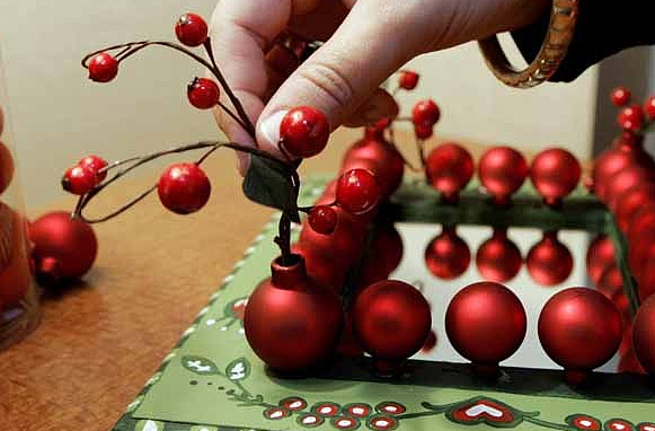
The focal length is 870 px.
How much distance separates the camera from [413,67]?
3.01 feet

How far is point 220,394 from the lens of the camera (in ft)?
1.13

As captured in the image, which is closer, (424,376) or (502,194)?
(424,376)

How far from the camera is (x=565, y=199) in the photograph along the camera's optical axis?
1.79 feet

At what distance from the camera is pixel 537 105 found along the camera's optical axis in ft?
2.86

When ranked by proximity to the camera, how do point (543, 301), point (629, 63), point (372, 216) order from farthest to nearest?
point (629, 63) > point (372, 216) > point (543, 301)

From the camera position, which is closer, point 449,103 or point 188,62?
point 188,62

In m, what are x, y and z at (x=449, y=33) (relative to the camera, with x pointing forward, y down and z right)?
(0.38, -0.08, 0.05)

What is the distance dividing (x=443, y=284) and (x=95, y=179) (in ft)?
0.74

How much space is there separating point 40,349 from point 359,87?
205 millimetres

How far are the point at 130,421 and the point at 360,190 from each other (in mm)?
122

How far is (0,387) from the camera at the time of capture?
39 cm

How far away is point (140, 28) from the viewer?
630 mm

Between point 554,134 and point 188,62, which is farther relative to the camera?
point 554,134

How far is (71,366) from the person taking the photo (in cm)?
41

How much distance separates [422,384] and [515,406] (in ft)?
0.12

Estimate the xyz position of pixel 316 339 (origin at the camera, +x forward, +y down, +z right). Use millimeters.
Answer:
(340, 48, -4)

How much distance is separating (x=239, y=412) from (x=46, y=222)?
8.4 inches

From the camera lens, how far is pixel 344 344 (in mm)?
394

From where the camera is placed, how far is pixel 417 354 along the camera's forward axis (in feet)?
1.27

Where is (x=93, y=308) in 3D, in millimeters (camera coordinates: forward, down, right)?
(470, 50, -126)

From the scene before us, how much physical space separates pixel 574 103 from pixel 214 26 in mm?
496

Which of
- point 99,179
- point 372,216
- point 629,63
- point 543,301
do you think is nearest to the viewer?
point 99,179
